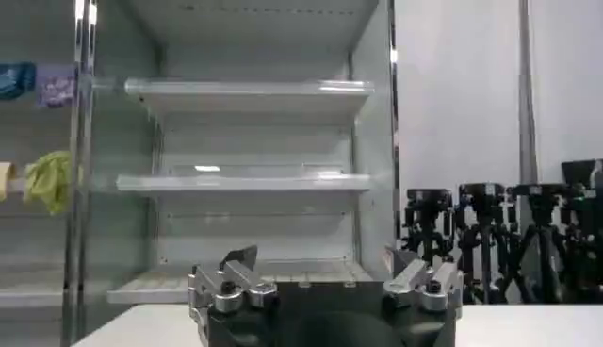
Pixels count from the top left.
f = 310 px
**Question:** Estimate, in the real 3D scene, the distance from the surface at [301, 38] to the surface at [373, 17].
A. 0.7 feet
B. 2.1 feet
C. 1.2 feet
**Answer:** C.

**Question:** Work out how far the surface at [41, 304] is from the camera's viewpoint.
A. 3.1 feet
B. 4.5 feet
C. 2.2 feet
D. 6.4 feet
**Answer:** A.

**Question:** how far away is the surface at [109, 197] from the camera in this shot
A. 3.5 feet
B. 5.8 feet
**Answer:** A.

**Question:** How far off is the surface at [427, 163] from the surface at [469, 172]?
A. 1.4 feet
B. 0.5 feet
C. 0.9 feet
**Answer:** C.

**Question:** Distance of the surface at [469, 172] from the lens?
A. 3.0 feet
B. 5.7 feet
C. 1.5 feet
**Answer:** B.

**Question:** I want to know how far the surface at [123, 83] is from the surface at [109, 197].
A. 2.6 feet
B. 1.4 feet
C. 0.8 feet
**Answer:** B.

